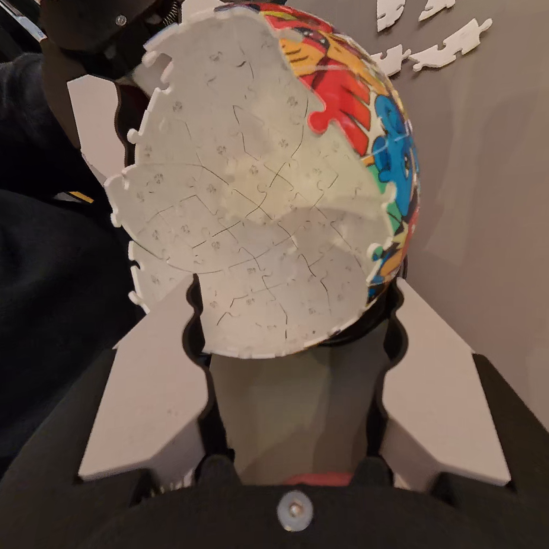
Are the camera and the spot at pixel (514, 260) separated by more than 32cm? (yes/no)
No

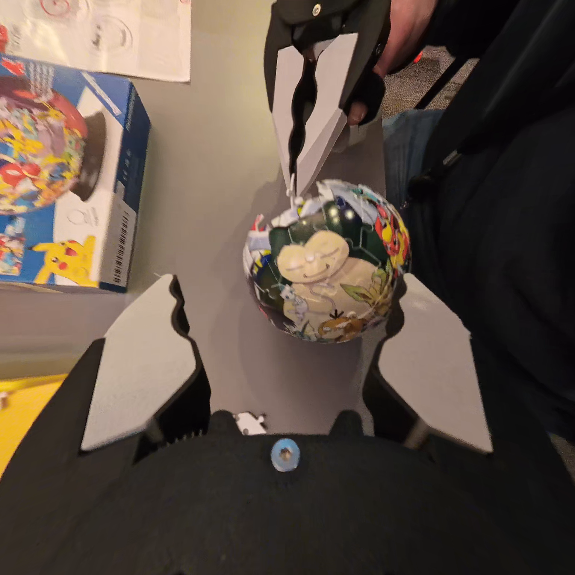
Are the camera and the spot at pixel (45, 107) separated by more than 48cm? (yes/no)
No

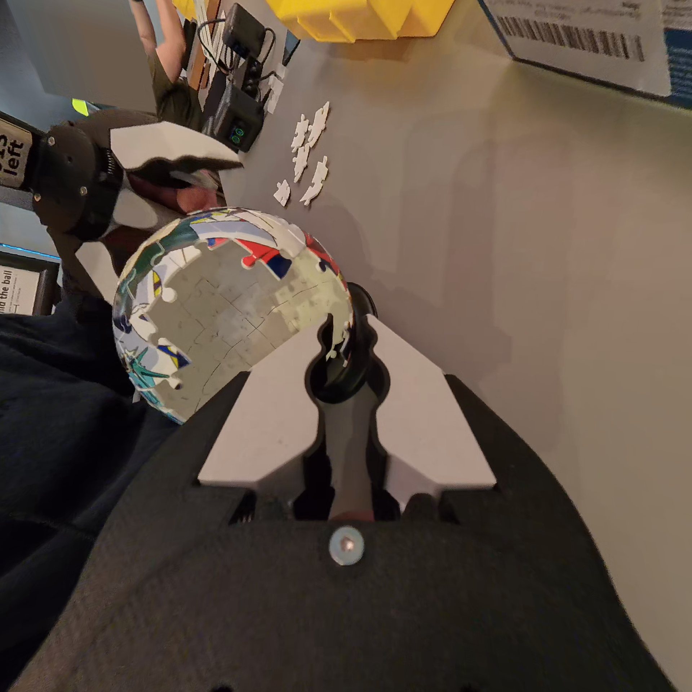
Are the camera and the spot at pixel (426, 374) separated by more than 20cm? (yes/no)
No

